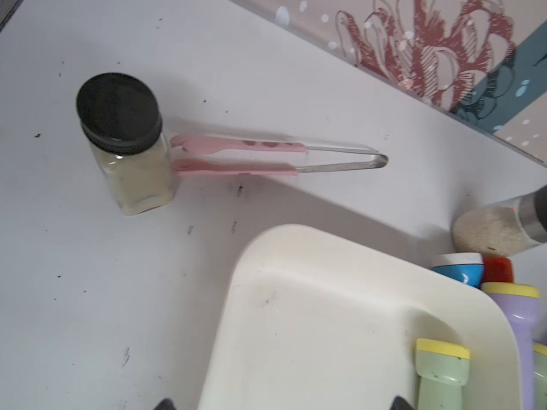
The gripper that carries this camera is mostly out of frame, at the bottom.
For this image, determine the depth of the tray seen at (x=294, y=341). A rough figure will do. 10 inches
Should the jaws be shifted right to match up with the tray seen at (x=294, y=341)? Return a boolean. true
